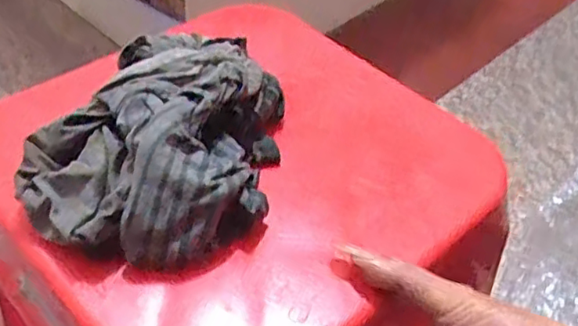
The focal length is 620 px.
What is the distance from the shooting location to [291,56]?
0.506 metres

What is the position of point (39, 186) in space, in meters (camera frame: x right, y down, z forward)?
(-0.146, 0.013, 0.362)

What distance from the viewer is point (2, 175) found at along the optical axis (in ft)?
1.303

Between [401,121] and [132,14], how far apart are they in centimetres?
89.7

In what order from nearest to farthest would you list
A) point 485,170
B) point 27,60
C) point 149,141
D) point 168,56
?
point 149,141
point 168,56
point 485,170
point 27,60

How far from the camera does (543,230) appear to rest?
0.994m

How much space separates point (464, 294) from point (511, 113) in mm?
952

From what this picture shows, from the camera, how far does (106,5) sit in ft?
4.109

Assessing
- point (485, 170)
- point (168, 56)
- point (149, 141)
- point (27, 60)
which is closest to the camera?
point (149, 141)

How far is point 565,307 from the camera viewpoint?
0.874 metres

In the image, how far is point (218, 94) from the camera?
0.396 meters

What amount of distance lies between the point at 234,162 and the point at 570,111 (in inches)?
39.88

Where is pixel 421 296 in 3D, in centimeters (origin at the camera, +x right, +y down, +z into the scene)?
(7.3, 7.3, 34.3)

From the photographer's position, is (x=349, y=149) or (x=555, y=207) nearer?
(x=349, y=149)

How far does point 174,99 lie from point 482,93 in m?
0.970

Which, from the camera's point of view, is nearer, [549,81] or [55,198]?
[55,198]

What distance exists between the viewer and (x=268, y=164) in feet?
1.387

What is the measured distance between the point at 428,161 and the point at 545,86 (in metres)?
0.939

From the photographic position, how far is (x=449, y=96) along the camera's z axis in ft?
3.987

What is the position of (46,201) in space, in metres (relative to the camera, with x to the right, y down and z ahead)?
(-0.140, 0.022, 0.358)

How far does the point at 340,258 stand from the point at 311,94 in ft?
0.513

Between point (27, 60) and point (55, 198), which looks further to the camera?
point (27, 60)

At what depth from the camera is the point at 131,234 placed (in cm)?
34.8
